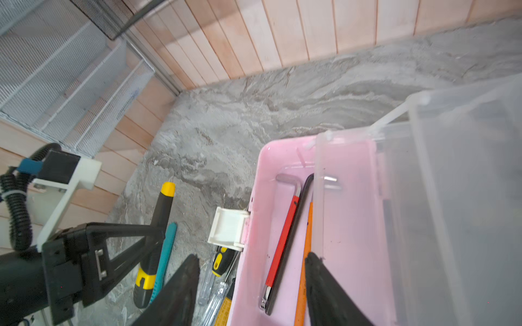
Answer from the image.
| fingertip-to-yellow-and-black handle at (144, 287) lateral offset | 125 mm to the left. |
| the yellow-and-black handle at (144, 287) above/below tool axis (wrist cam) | 144 mm down. |
